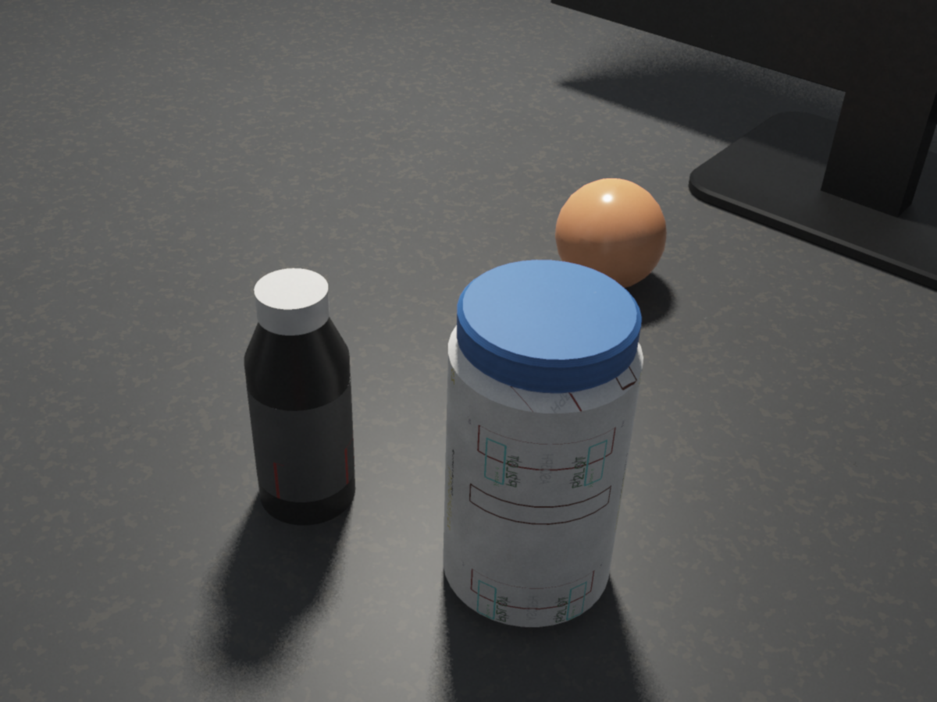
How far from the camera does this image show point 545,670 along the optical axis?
0.438 meters

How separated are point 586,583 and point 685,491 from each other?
10.2cm

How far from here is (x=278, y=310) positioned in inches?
17.09

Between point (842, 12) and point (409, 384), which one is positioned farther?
point (842, 12)

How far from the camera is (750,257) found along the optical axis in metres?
0.695

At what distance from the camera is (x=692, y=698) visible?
42.9cm

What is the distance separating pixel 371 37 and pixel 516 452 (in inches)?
26.46

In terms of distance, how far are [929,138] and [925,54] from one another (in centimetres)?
6.3

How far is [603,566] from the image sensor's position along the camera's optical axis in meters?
0.448

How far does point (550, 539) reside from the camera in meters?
0.416

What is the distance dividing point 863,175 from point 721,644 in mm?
396

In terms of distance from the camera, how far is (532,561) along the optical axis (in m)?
0.423

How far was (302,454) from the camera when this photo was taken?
1.544 feet

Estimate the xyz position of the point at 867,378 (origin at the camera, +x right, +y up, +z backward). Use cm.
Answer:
(22.0, -1.5, -59.8)

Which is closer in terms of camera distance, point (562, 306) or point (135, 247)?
point (562, 306)

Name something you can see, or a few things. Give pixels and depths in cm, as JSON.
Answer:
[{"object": "jar", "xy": [538, 438], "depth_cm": 38.5}, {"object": "ball", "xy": [612, 230], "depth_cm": 61.5}]

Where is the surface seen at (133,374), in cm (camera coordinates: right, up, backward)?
(-18.0, -1.2, -58.1)

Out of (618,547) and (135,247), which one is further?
(135,247)
